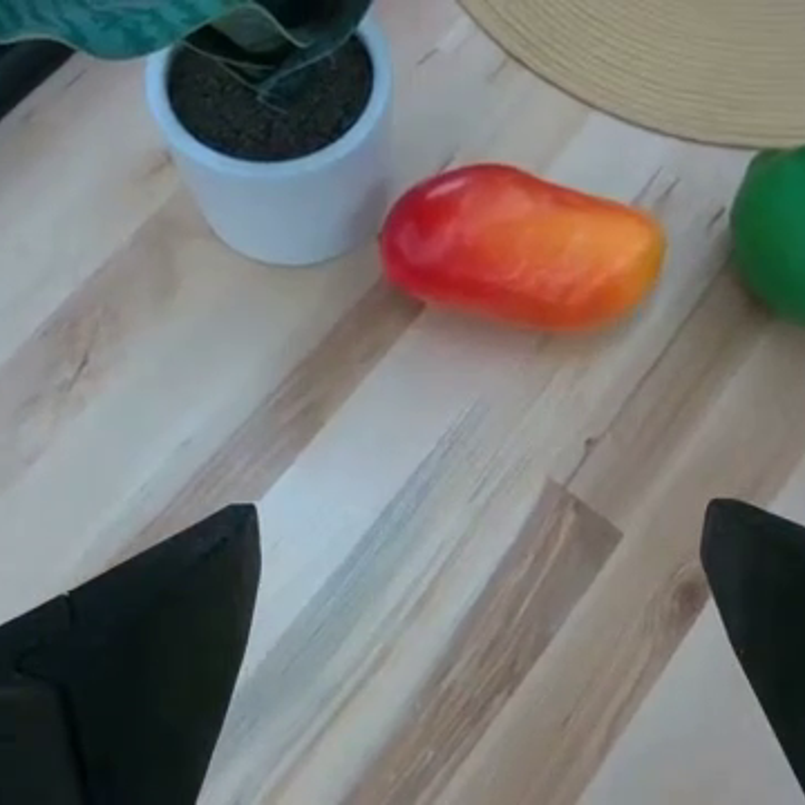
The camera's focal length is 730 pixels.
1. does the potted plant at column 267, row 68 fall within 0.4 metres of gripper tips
Yes
